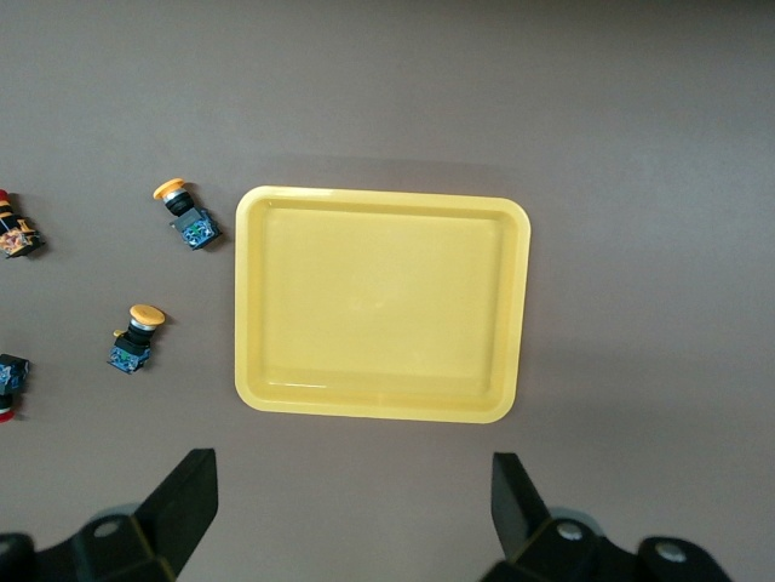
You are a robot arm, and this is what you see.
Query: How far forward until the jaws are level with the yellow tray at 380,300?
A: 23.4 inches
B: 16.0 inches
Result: B
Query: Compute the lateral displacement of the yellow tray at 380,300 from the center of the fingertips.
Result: right: 0.1 inches
